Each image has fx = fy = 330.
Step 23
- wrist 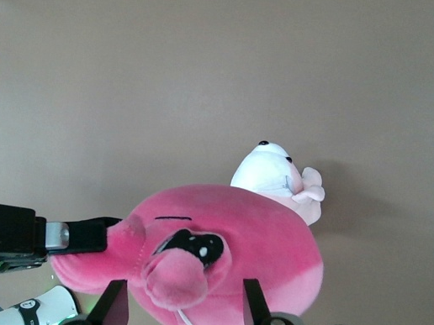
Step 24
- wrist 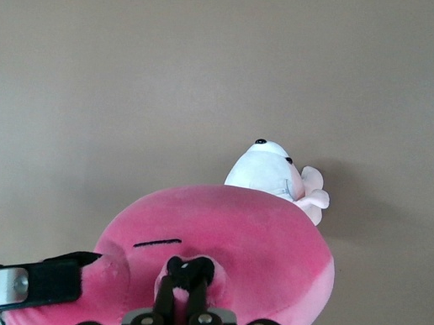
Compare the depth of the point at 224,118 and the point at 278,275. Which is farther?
The point at 224,118.

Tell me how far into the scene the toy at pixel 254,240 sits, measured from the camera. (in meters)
0.183 m.

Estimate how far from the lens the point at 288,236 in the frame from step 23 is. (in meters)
0.234 m.

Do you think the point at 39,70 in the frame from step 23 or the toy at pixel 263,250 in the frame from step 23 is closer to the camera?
The toy at pixel 263,250 in the frame from step 23.

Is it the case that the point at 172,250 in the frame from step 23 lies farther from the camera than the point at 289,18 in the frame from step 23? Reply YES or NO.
NO.

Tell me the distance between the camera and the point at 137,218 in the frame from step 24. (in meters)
0.211 m.

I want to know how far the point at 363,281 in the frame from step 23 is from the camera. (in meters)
0.529 m.

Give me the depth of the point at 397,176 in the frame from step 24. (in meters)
0.464 m.

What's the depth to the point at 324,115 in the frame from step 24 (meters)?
0.512 m.

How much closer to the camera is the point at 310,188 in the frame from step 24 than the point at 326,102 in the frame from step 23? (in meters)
0.077 m.

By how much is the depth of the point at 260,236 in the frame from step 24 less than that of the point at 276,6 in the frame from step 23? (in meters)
0.421 m.

